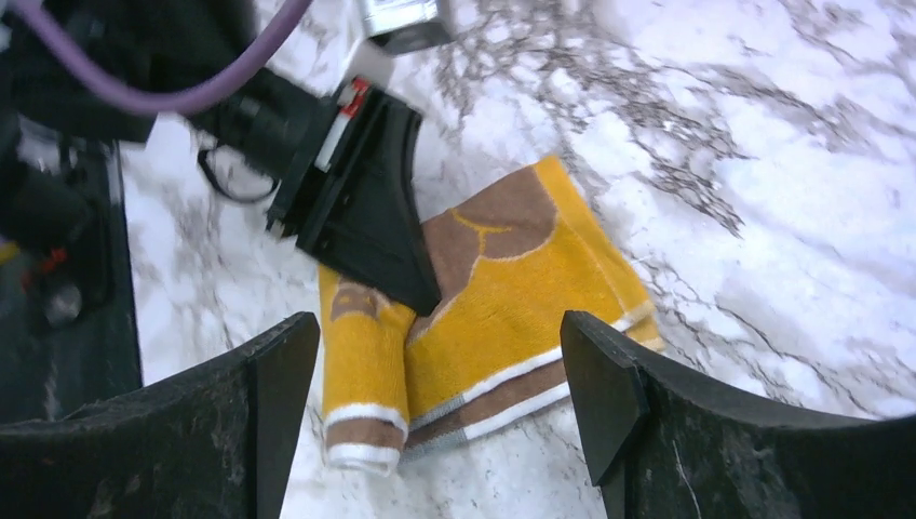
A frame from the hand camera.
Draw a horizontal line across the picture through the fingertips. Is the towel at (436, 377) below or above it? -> below
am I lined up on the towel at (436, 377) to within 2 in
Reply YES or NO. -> NO
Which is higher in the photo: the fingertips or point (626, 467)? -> the fingertips
